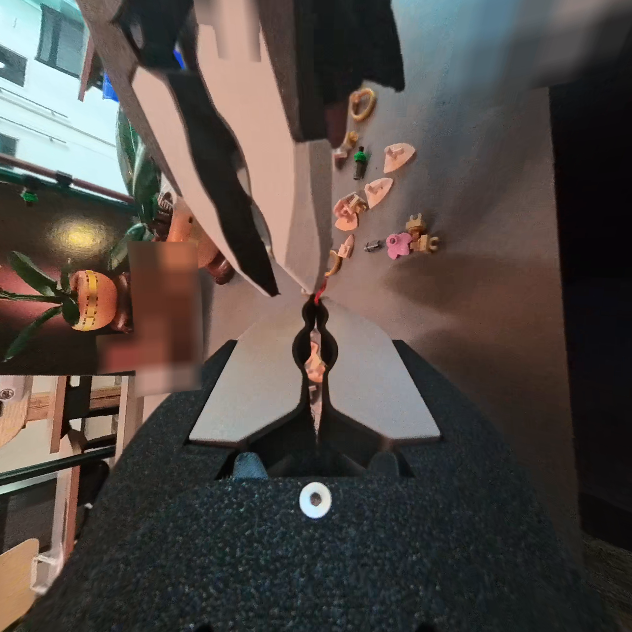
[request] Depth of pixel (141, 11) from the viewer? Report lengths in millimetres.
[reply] Its depth is about 80 mm.
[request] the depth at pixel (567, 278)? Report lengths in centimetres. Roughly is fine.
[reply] Roughly 12 cm from the viewpoint.
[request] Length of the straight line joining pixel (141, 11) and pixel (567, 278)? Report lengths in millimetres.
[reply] 190 mm
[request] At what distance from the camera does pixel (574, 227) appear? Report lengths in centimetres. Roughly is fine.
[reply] The depth is 19 cm.
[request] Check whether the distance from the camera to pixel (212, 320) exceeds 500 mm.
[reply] nope
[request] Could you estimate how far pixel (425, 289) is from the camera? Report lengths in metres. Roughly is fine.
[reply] Looks like 0.14 m.
